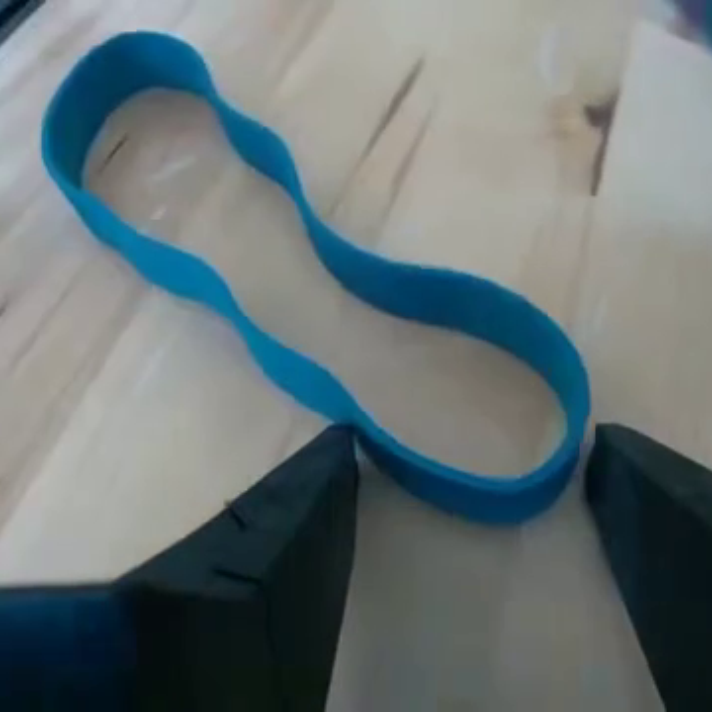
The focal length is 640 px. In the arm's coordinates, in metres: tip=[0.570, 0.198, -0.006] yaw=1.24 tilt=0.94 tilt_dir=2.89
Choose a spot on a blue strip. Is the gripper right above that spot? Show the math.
Blue strip: at (442, 297)
Going straight down, the gripper lands at: (481, 467)
Gap right in the image: about -0.005 m
Gap up in the image: about 0.031 m
Image right, in the arm's axes = (cos(yaw), sin(yaw)) = (cos(1.24), sin(1.24)) = (0.325, 0.946)
Image up, in the arm's axes = (-sin(yaw), cos(yaw)) = (-0.946, 0.325)
Move = gap right * image right + gap up * image up = -0.005 * (0.325, 0.946) + 0.031 * (-0.946, 0.325) = (-0.031, 0.005) m
Goal = tip + move = (0.570, 0.198) + (-0.031, 0.005) = (0.539, 0.203) m
Length of the move = sqrt((-0.031)^2 + 0.005^2) = 0.031 m
Lined up (within 0.02 m)? 0.031 >= 0.02, so no
